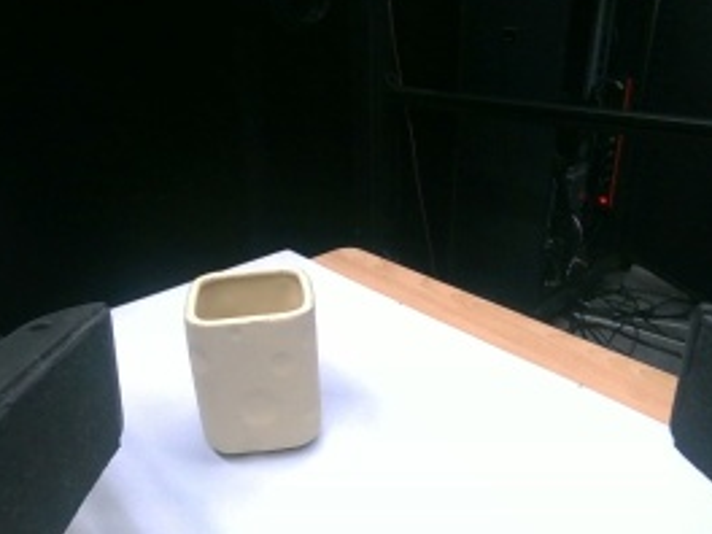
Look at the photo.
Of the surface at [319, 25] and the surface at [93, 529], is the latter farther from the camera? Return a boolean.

False

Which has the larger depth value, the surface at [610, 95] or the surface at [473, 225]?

surface at [610, 95]

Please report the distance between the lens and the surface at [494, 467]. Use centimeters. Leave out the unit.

38.8

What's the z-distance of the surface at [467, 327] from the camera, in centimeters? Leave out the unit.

59.4

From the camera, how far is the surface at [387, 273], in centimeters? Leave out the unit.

71.8

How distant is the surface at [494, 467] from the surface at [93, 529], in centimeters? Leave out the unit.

25.5

